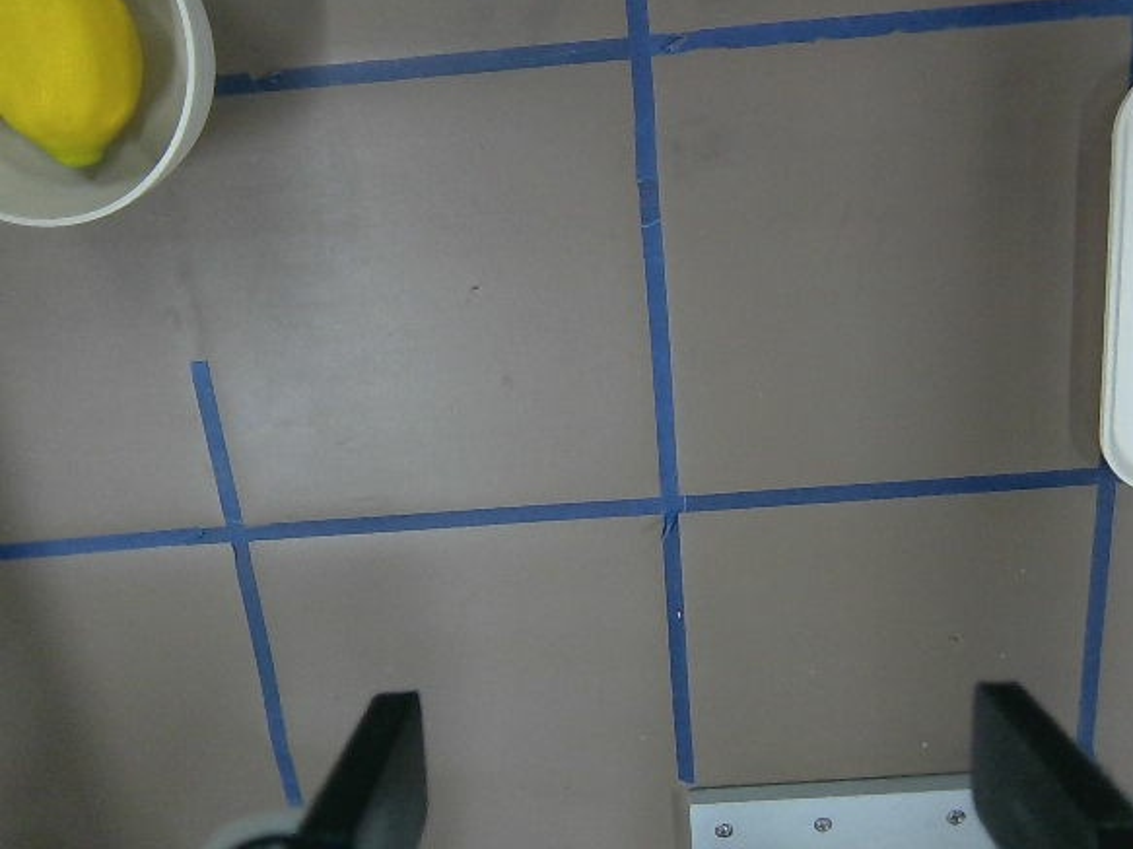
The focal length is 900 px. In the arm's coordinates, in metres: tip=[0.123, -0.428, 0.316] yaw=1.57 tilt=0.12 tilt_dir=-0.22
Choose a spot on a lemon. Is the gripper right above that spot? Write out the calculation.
Lemon: pixel (63, 53)
Where the gripper would land: (664, 354)
Gap right in the picture: about -0.254 m
Gap up in the picture: about 0.150 m
Picture right, in the arm's axes = (cos(yaw), sin(yaw)) = (cos(1.57), sin(1.57)) = (0.001, 1.000)
Picture up, in the arm's axes = (-sin(yaw), cos(yaw)) = (-1.000, 0.001)
Move = gap right * picture right + gap up * picture up = -0.254 * (0.001, 1.000) + 0.150 * (-1.000, 0.001) = (-0.150, -0.254) m
Goal = tip + move = (0.123, -0.428) + (-0.150, -0.254) = (-0.027, -0.682) m
Distance to move = sqrt((-0.150)^2 + (-0.254)^2) = 0.295 m
Lined up (within 0.02 m)? 0.295 >= 0.02, so no
